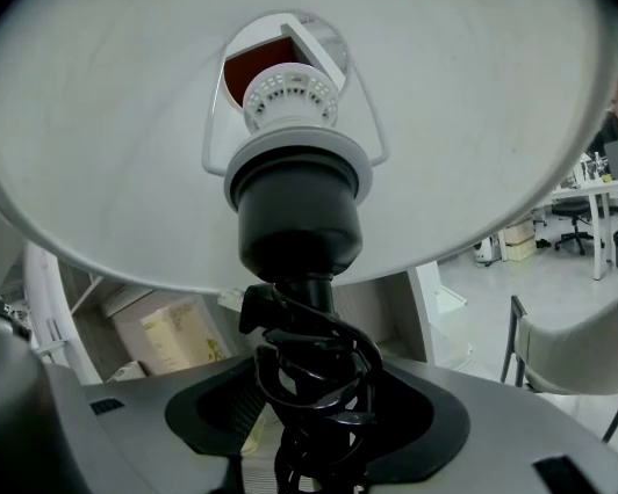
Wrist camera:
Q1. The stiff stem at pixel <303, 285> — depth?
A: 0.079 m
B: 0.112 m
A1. A

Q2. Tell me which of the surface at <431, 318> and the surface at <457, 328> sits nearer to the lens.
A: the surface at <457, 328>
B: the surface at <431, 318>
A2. B

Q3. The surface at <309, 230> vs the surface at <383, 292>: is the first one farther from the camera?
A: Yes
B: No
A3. B

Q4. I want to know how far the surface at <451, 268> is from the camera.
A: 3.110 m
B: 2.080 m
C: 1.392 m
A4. B

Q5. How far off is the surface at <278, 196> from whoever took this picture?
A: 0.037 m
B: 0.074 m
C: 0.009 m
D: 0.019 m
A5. B

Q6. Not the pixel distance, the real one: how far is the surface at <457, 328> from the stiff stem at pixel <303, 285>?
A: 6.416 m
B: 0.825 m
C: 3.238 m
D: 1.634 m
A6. B

